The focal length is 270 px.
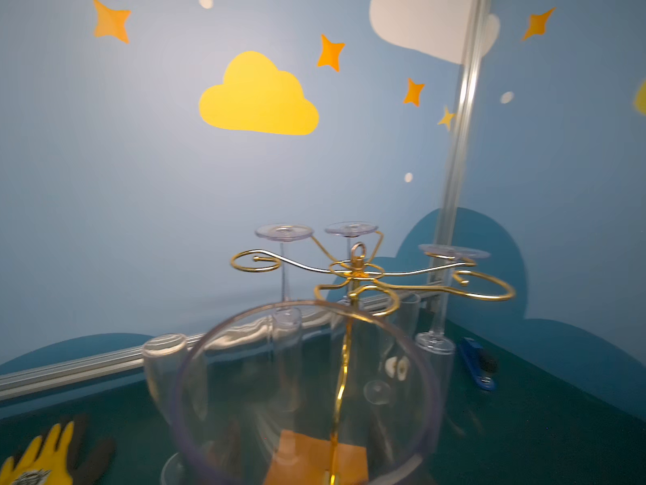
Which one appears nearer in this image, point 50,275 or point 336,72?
point 50,275

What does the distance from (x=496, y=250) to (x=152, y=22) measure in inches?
35.27

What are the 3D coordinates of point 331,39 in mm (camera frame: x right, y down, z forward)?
(13, -391, 615)

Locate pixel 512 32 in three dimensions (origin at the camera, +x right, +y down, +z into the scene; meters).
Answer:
(0.448, -0.465, 0.752)

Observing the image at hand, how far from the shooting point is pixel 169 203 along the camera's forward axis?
507 mm

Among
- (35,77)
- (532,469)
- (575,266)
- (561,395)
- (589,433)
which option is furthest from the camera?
(575,266)

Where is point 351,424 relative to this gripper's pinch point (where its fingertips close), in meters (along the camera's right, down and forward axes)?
(0.032, 0.078, 0.123)

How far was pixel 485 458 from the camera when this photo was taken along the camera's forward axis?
17.01 inches

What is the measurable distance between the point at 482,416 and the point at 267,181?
612 mm

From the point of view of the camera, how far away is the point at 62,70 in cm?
40.2

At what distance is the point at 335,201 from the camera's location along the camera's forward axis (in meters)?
0.70

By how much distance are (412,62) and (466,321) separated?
680mm

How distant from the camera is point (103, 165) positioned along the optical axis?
0.45m

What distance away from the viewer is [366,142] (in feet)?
2.35

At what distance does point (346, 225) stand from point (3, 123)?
521mm

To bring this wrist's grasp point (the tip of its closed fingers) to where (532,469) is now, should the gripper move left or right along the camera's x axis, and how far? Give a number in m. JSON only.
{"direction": "right", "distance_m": 0.336}

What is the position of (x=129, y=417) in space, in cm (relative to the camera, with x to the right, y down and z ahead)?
(-35.4, 29.7, 43.8)

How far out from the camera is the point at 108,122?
0.44 m

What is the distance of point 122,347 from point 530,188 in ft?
3.24

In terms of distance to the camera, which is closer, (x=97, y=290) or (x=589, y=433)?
(x=97, y=290)

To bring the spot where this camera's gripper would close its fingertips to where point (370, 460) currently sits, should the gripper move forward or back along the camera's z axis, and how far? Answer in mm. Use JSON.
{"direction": "back", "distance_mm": 18}

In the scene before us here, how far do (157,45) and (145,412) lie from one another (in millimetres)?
600

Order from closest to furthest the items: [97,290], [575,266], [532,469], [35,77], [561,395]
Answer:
1. [35,77]
2. [532,469]
3. [97,290]
4. [561,395]
5. [575,266]

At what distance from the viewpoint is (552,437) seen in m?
0.48

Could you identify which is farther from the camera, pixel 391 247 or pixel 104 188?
pixel 391 247

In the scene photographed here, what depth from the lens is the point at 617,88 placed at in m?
0.60

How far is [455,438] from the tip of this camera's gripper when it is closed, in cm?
51.1
